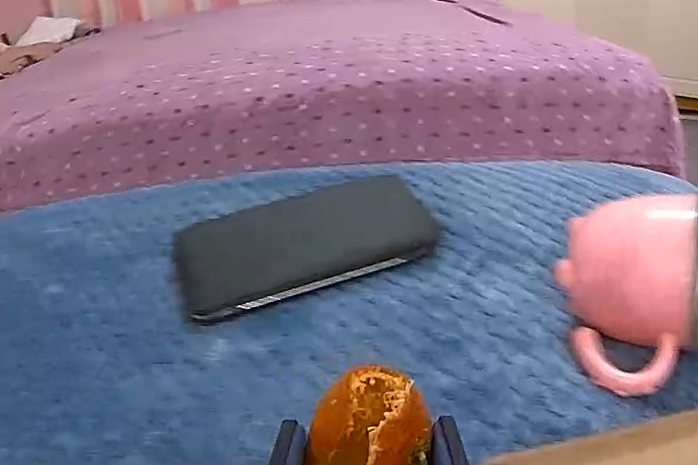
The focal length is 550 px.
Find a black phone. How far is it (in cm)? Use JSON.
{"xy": [259, 256], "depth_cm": 31.1}
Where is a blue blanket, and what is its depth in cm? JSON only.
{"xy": [18, 392], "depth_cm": 24.6}
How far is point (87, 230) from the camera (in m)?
0.359
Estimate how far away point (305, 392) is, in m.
0.246
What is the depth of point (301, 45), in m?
1.021
